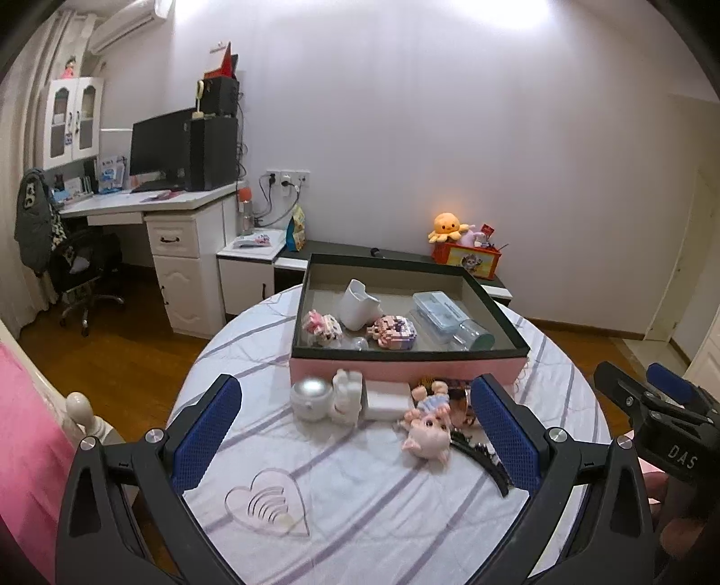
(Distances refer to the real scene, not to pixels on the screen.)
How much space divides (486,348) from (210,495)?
0.340 m

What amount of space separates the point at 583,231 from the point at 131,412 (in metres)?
2.754

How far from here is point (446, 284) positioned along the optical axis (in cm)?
48.9

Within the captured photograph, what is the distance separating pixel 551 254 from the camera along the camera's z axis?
1.478 m

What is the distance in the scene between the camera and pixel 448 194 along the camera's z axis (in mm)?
1382

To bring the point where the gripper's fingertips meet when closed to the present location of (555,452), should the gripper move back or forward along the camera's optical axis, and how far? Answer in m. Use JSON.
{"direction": "back", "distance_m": 0.077}

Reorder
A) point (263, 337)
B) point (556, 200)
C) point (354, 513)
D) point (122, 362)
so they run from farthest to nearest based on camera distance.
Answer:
point (556, 200) > point (122, 362) > point (263, 337) > point (354, 513)

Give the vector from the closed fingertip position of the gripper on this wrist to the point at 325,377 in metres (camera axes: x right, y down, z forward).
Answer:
(-0.028, 0.048, 0.144)

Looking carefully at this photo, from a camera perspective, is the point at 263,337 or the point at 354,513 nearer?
the point at 354,513

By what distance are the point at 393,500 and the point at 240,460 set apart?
5.31 inches

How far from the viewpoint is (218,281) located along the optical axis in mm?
1288

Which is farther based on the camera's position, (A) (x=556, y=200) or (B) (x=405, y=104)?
(A) (x=556, y=200)

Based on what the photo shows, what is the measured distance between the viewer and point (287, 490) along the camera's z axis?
18.0cm

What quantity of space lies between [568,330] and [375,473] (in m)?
2.326

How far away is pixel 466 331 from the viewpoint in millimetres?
313

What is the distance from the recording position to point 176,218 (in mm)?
975

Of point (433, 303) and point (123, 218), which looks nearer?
point (433, 303)

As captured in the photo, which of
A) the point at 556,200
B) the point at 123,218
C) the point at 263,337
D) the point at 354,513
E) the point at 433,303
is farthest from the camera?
the point at 556,200

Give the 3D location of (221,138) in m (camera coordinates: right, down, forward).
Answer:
(-0.647, -0.773, 1.088)

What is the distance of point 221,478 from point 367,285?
1.233 feet

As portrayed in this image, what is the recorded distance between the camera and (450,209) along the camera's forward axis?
4.668 ft

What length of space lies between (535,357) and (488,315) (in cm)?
10.7

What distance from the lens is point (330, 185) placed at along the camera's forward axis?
55.40 inches

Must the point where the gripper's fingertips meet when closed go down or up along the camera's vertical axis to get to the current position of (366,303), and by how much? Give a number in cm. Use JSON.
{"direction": "up", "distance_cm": 2.6}

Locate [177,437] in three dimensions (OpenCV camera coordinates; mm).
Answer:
(-53, 42, 63)

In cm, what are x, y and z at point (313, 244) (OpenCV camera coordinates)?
(-22.3, -29.1, 151.1)

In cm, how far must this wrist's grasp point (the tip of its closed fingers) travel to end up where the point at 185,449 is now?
8.6
